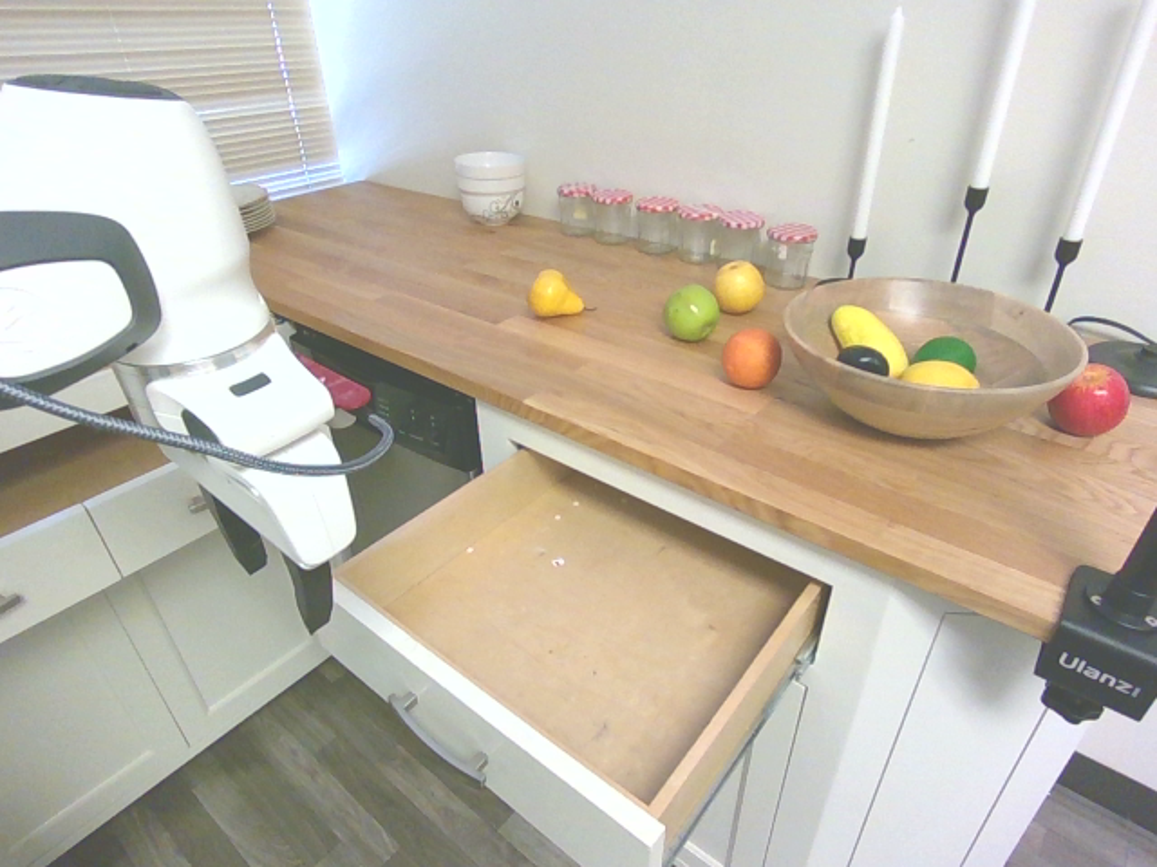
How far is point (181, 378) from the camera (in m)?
0.378
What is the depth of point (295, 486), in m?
0.388
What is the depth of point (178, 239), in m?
0.347
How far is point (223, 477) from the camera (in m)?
0.440
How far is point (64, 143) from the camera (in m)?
0.308
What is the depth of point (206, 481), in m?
0.468
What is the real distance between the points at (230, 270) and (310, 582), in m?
0.212
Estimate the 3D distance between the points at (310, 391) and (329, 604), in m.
0.183
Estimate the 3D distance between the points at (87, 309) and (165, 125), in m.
0.097
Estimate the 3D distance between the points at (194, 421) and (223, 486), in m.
0.089
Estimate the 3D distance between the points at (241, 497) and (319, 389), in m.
0.097
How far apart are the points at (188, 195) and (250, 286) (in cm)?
6.5
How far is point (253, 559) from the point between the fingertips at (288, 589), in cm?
4.2
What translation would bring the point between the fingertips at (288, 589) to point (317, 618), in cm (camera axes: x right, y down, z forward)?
3.4, 1.4, -3.1
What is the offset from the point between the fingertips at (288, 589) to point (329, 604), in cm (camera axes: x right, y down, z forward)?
4.2, 0.4, -2.8
